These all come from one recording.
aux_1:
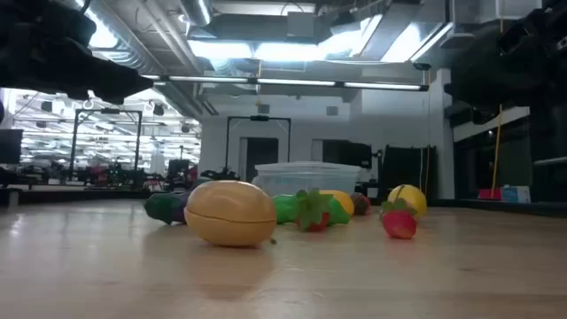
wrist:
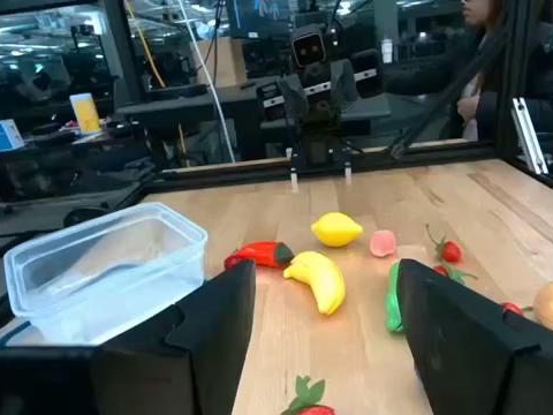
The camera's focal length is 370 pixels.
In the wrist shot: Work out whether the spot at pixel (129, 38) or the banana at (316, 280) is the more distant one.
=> the spot at pixel (129, 38)
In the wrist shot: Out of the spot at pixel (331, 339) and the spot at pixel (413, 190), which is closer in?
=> the spot at pixel (331, 339)
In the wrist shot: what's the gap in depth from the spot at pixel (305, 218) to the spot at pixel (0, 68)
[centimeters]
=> 267.3 cm
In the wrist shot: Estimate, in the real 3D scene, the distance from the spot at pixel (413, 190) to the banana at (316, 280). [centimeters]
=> 32.5 cm
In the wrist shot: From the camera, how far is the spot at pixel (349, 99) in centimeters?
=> 54.5 cm
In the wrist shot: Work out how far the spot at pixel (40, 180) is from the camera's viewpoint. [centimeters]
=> 351.2 cm
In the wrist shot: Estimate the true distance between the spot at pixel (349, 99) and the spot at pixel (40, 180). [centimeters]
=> 373.4 cm
